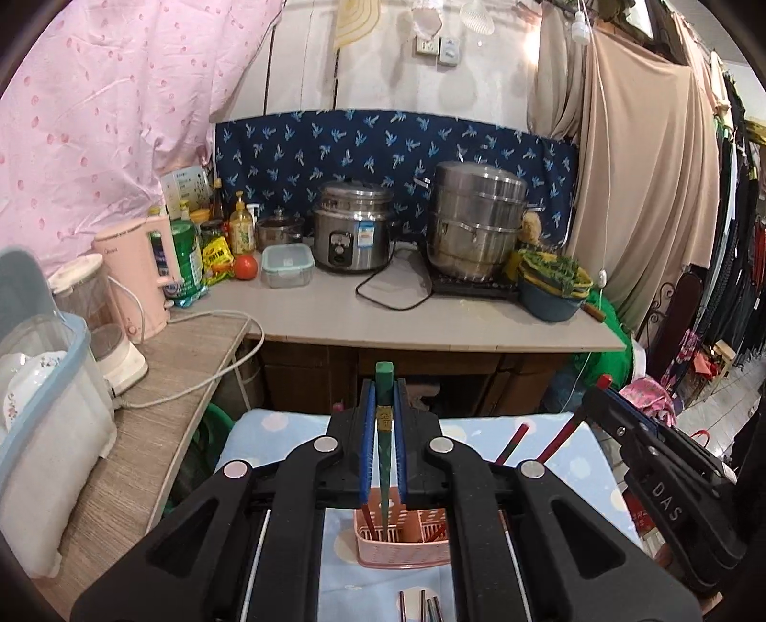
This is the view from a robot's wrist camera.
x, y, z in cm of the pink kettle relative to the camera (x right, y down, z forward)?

[-49.0, -8.6, 43.5]

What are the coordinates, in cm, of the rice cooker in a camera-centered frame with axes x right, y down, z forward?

[-8.9, -21.0, 80.3]

